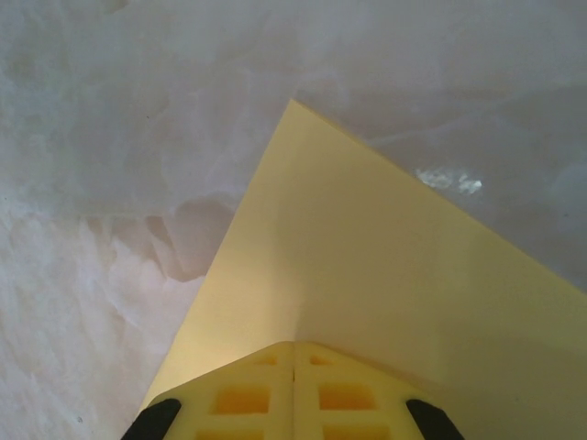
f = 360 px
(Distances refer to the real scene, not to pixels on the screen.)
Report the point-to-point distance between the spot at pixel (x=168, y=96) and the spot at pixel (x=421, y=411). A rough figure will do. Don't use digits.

Ten centimetres.

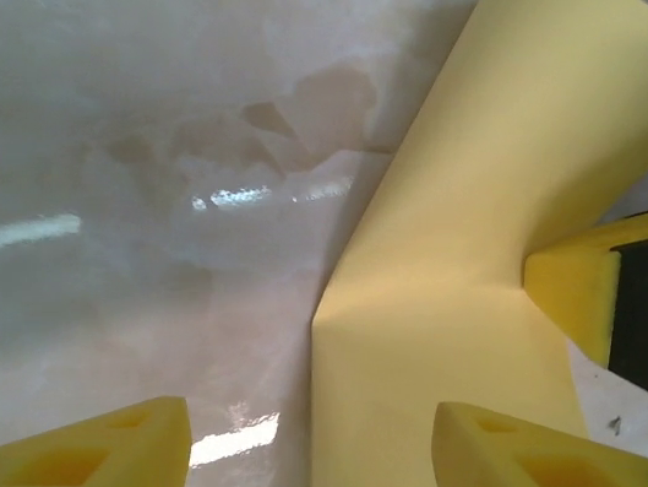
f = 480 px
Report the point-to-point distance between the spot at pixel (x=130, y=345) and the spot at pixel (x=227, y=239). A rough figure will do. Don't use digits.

Four centimetres.

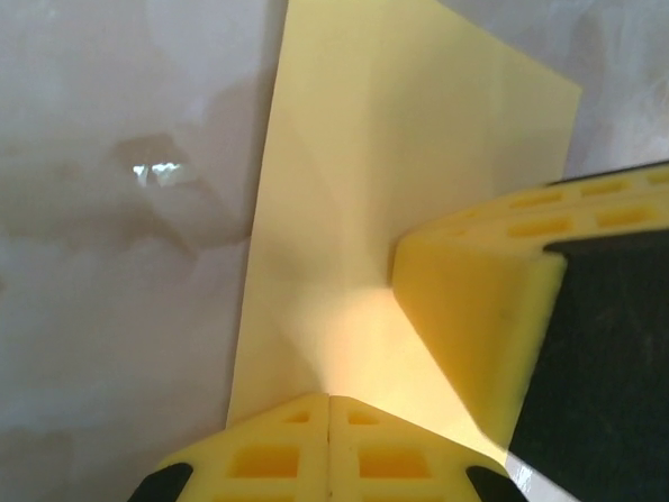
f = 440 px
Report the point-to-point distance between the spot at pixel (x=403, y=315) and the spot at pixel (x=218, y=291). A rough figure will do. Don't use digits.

Five centimetres.

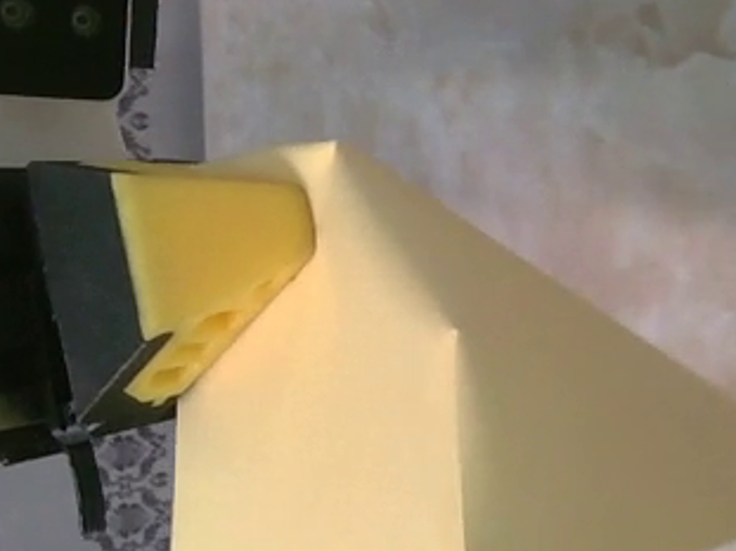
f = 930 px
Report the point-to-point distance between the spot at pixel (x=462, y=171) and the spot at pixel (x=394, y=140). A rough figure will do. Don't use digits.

Six centimetres.

